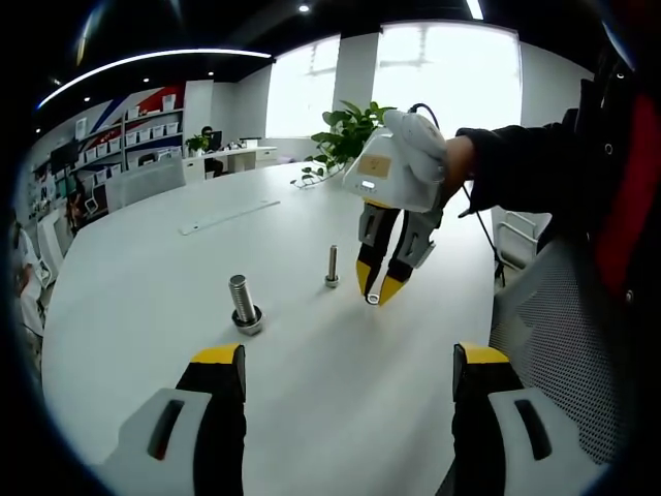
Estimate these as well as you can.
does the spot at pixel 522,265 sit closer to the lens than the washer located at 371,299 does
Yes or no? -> No
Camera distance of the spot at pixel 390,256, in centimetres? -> Its depth is about 38.6 cm.
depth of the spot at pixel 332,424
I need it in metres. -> Approximately 0.138 m.
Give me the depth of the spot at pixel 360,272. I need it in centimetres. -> Approximately 25.2 cm.
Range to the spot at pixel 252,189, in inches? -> The camera is 28.3 in from the spot at pixel 252,189.
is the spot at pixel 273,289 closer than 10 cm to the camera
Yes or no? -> No
